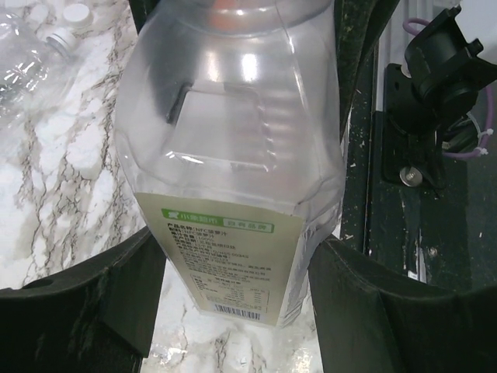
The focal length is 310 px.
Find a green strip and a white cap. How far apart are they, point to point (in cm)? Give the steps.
Green strip: pixel (169, 214), depth ≈ 9.9 cm
White cap: pixel (76, 15), depth ≈ 45.4 cm
Difference across the image ≈ 36.0 cm
Depth difference = 45.4 - 9.9 = 35.5 cm
Distance = √(difference across the image² + depth difference²) = √(36.0² + 35.5²) = 50.6 cm
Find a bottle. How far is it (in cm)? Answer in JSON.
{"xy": [225, 219], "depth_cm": 9.5}
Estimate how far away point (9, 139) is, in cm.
38.4
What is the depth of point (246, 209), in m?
0.09
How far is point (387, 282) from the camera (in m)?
0.08
